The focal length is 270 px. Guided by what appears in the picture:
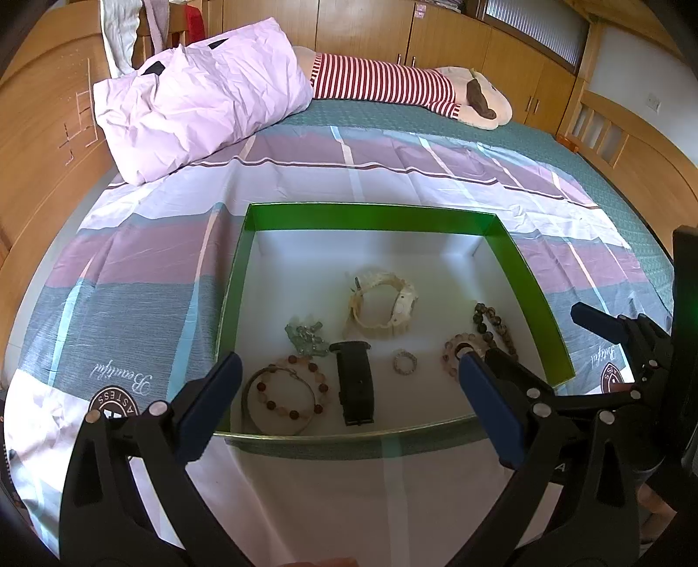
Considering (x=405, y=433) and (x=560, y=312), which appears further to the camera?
(x=560, y=312)

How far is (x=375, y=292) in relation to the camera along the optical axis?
0.278 metres

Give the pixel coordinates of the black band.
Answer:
(354, 382)

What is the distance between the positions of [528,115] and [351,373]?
5.267 ft

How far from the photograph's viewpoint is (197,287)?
10.23 inches

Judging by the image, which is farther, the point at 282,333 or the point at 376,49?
the point at 376,49

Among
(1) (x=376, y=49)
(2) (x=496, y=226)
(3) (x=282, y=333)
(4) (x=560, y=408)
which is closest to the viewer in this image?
(4) (x=560, y=408)

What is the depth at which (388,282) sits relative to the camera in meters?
0.265

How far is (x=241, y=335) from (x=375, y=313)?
0.417 feet

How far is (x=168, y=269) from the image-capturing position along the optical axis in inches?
10.64

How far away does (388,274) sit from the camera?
0.264 meters

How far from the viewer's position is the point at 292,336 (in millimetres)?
229

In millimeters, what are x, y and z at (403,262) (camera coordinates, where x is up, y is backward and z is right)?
(18, -309, 63)

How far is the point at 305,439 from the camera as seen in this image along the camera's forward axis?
0.125m

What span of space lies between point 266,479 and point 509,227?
1.553ft

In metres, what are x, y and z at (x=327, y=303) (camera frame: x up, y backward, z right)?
(-0.025, -0.266, -0.022)

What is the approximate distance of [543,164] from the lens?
0.598 metres

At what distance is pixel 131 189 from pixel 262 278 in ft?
1.214
